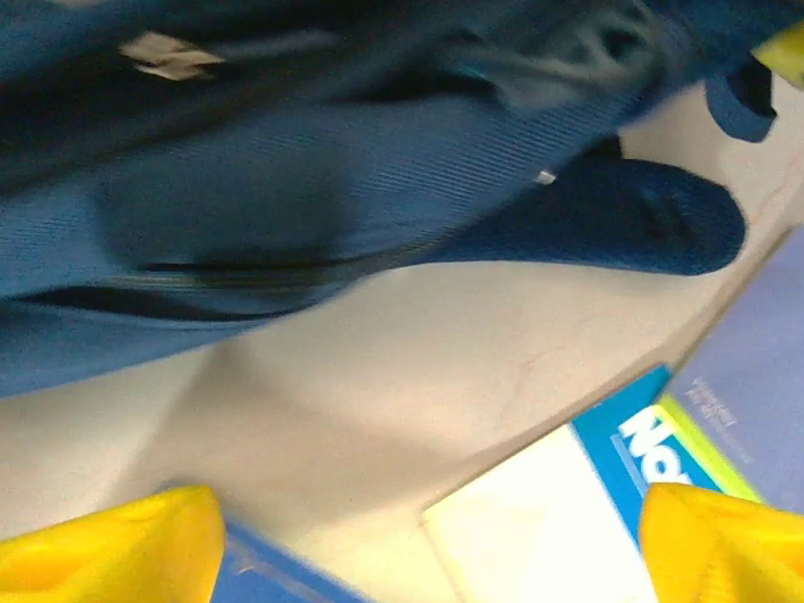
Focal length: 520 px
**how far ahead of the gripper tips is the book at pixel (x=753, y=403) along its axis
Reply in plain English.**
14.5 cm forward.

**Which way must you shift to be aligned with the book at pixel (x=753, y=403): left or right? Reply in plain English.**
My answer: right.

